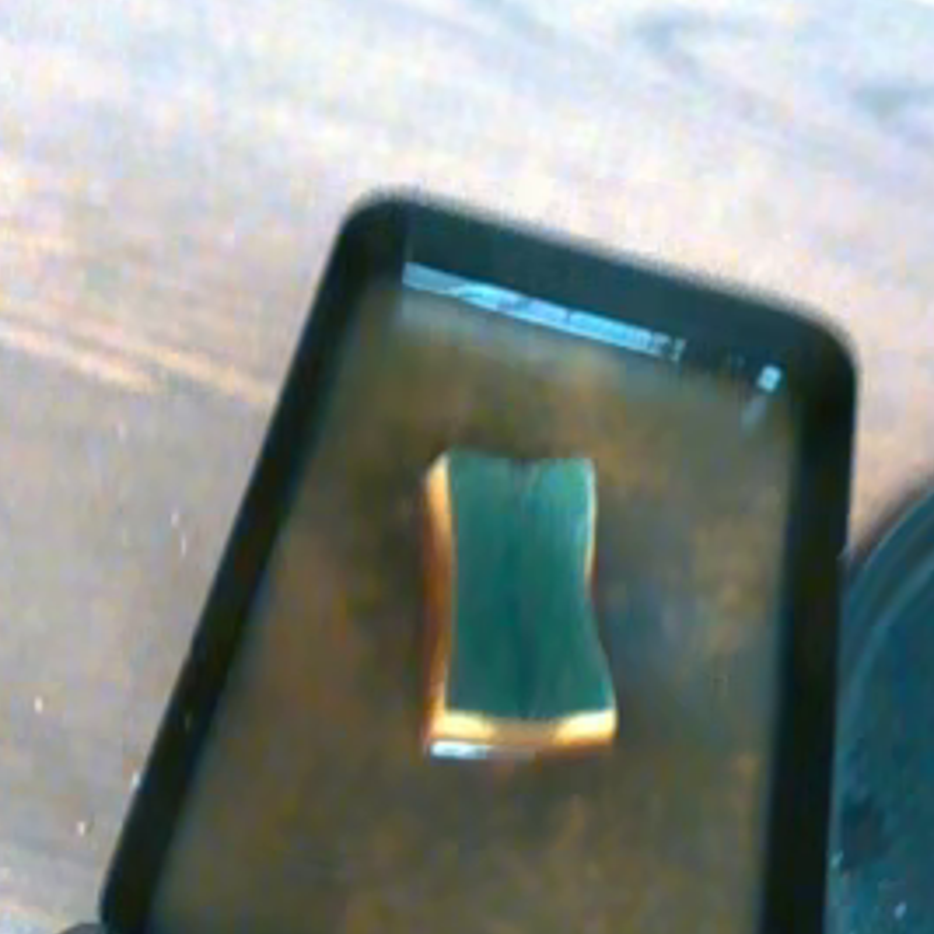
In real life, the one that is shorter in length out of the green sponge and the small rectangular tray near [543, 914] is the green sponge.
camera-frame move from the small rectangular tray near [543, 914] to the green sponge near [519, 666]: 1 centimeter left, 7 centimeters up and 0 centimeters forward
